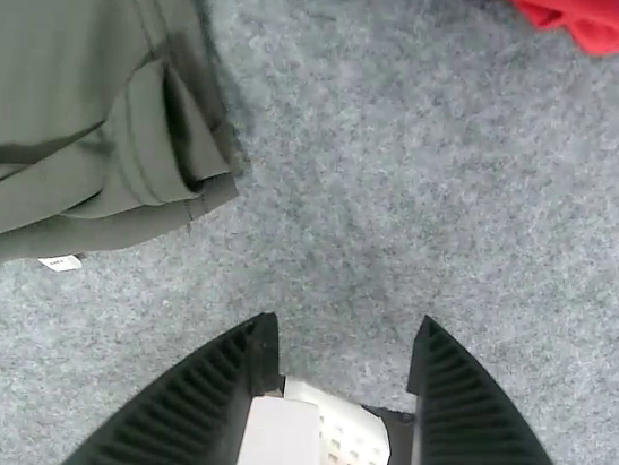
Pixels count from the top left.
foreground pick, pixel (x=596, y=134) vs pixel (x=74, y=360) - pixel (x=596, y=134)
pixel (x=106, y=177) depth (from camera) - 19.6 cm
farther target (pixel (x=169, y=364), pixel (x=16, y=91)) - pixel (x=169, y=364)
depth to pixel (x=8, y=62) - 18.1 cm
measured distance pixel (x=74, y=360) to pixel (x=41, y=235) - 6.3 cm
